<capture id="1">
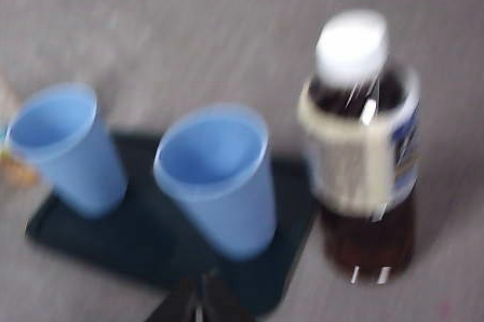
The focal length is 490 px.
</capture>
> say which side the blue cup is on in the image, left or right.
left
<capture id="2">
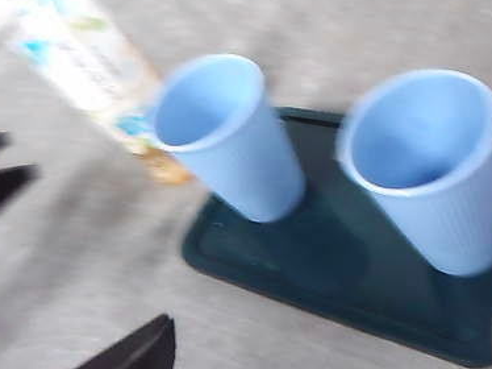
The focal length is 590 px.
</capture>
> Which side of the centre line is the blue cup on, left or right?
right
